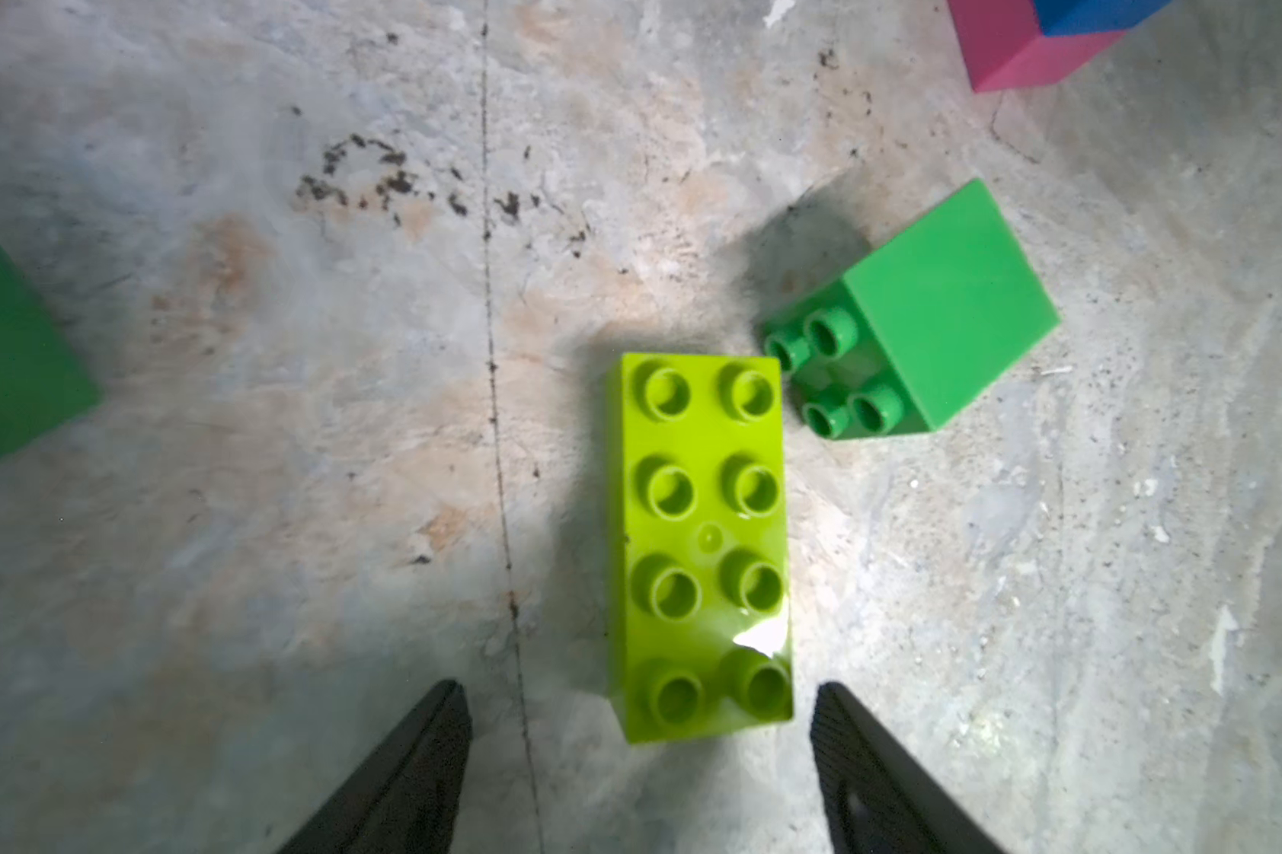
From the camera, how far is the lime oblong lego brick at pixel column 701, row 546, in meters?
0.093 meters
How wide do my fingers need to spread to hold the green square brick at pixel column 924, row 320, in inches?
1.3 inches
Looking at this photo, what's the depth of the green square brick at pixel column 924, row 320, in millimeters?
96 millimeters
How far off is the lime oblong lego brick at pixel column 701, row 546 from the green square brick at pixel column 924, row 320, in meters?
0.057 meters
